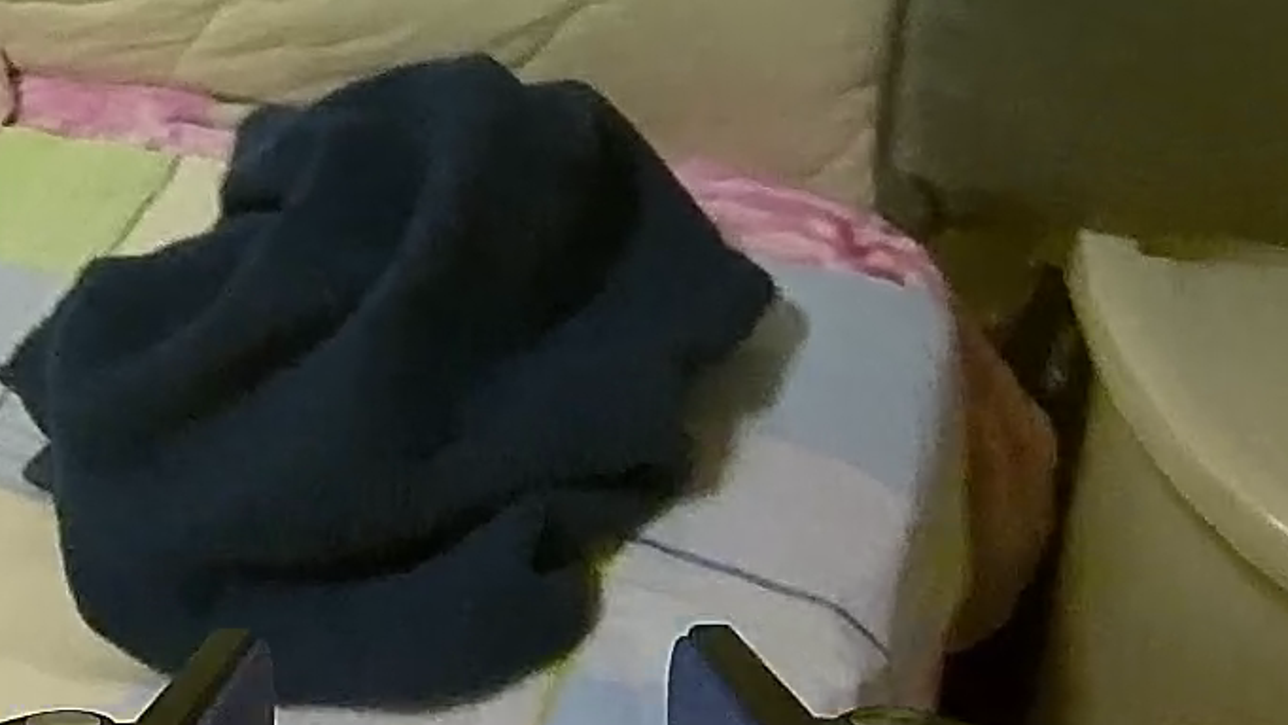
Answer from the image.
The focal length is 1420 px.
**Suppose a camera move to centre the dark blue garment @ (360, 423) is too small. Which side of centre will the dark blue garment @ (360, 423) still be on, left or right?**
left

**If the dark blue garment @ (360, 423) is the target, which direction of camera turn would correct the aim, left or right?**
left

